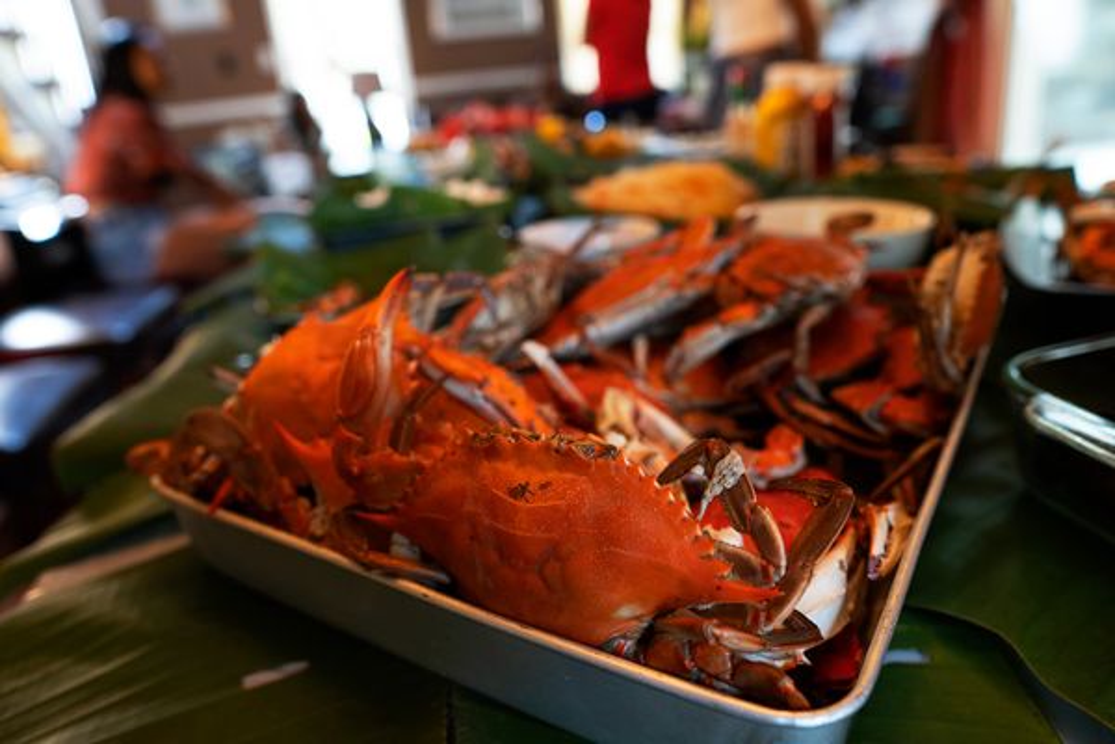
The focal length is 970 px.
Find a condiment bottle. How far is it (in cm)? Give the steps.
Position in the image: (779, 119)
Endpoints: (777, 170), (781, 64)
Span in the image = sqrt((781 - 777)^2 + (170 - 64)^2) = 106 px
True span ≈ 16.5 cm
Depth = focal length * true span / span in the image = 970 * 16.5 / 106 = 151.0 cm
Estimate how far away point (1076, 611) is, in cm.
58.1
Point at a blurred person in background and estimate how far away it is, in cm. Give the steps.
Position in the image: (147, 179)
Endpoints: (108, 25), (179, 281)
Span in the image = sqrt((179 - 108)^2 + (281 - 25)^2) = 266 px
True span ≈ 73.2 cm
Depth = focal length * true span / span in the image = 970 * 73.2 / 266 = 266.9 cm
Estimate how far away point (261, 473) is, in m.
0.654
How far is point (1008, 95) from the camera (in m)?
2.793
